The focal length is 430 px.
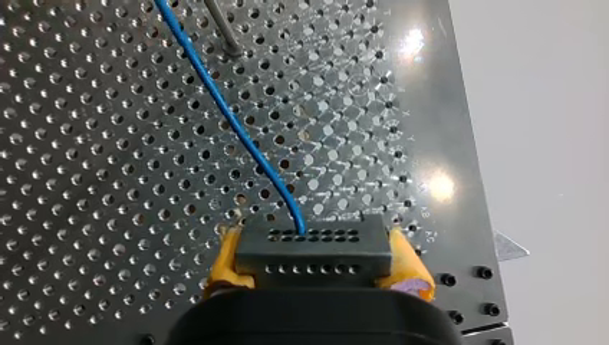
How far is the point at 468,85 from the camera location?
13.79 inches

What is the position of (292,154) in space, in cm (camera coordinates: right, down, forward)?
(-1.1, -2.4, 34.1)

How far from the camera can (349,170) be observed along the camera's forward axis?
13.49 inches

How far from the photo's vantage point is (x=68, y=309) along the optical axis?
1.116 feet

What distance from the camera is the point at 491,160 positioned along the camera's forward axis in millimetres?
359

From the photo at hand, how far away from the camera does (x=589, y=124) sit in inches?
14.35

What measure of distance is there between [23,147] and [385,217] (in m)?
0.288

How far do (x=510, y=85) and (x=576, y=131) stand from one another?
0.070m

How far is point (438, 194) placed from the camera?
345 mm

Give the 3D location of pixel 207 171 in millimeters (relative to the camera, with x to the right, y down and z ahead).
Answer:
(-78, -10, 340)

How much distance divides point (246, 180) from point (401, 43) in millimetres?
163

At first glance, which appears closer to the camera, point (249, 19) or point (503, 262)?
point (249, 19)

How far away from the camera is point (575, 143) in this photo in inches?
14.36

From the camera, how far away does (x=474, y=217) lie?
1.134 feet

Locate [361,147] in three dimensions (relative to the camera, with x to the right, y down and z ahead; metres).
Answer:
(0.044, -0.030, 0.343)

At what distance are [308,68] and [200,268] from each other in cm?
17.9

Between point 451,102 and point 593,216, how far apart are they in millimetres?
162

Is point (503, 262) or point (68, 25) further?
point (503, 262)

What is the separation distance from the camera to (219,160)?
34.0cm

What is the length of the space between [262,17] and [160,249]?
0.650 feet
